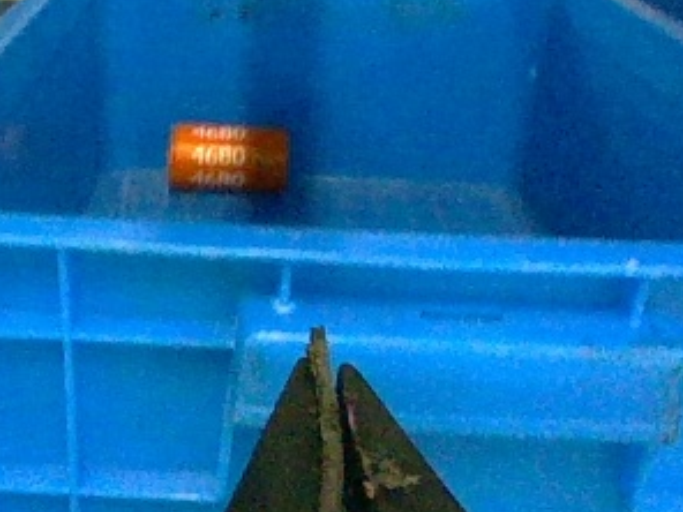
[request] How much distance separates the camera from the surface at (8, 411)?
a. 65.0 cm
b. 23.5 cm
c. 33.0 cm
d. 46.3 cm
[reply] b
[request] What is the depth value of the surface at (651, 374)?
a. 51.4 cm
b. 34.1 cm
c. 22.7 cm
[reply] c
[request] In this image, is the surface at (531, 356) over 9 cm away from the camera?
a. Yes
b. No
[reply] a
[request] What depth does the camera see the surface at (137, 478) at?
a. 45.5 cm
b. 7.3 cm
c. 24.7 cm
d. 13.4 cm
[reply] c
[request] Which one is deeper in the image, the surface at (314, 261) or the surface at (409, 17)?
a. the surface at (409, 17)
b. the surface at (314, 261)
[reply] a
[request] what depth is the surface at (121, 305) at
a. 15.1 cm
b. 22.2 cm
c. 10.3 cm
[reply] b
